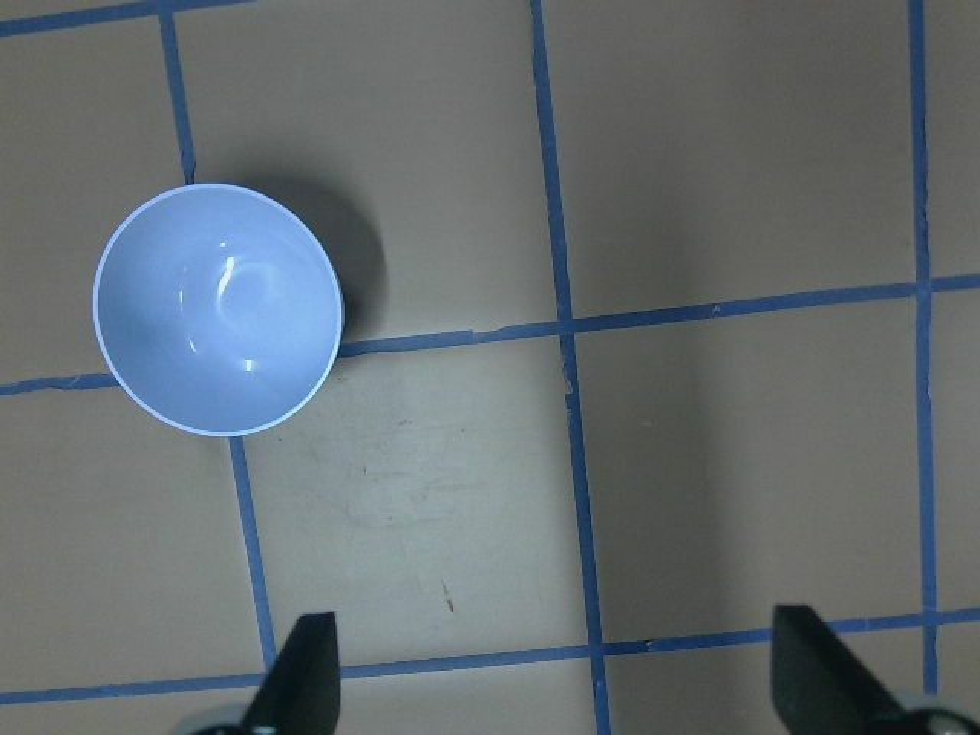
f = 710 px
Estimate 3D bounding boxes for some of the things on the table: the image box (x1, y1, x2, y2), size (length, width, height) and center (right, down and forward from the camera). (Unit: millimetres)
- light blue bowl: [93, 184, 343, 436]; [147, 141, 64]; [-165, -37, 459] mm

